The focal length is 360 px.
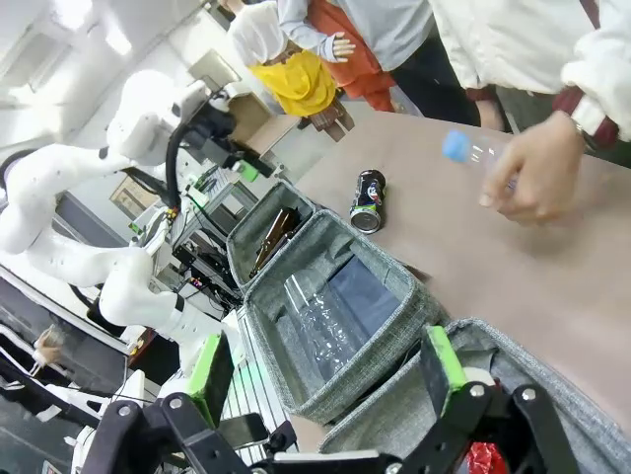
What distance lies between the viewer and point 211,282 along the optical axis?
2419 millimetres

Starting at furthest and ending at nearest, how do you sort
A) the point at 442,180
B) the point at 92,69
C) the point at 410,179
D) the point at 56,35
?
the point at 92,69
the point at 56,35
the point at 410,179
the point at 442,180

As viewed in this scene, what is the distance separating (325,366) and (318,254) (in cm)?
20.7

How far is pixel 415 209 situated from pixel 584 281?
1.090 feet

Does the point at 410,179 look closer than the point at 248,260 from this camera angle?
Yes

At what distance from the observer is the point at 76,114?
355.9cm

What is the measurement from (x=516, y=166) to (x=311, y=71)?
7.296ft

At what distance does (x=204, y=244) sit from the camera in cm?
240.5

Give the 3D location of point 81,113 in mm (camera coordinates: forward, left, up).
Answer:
(3663, 2984, 1660)

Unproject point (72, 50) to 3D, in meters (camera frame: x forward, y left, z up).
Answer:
(2.414, 2.246, 1.776)

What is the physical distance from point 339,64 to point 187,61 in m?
4.28

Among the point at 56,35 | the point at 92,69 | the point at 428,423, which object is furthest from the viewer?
the point at 92,69

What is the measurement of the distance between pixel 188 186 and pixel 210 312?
90.8cm

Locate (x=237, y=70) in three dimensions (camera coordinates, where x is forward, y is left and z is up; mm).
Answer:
(4633, 1128, 2468)

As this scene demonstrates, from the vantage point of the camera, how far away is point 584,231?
1.176 ft

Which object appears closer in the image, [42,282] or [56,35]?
[56,35]

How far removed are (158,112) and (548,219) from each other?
634 millimetres

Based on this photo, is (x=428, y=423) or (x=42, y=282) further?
(x=42, y=282)

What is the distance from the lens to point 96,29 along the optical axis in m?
2.49

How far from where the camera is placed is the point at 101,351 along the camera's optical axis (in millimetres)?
2948

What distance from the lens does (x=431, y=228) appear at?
1.825 ft

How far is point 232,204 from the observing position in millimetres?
2421

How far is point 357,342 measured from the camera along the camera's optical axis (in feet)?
1.64
